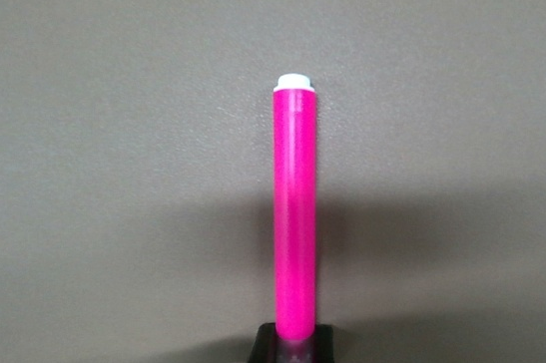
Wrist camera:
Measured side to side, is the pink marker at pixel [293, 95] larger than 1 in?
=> no
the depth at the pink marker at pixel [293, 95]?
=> Roughly 12.7 cm from the viewpoint.
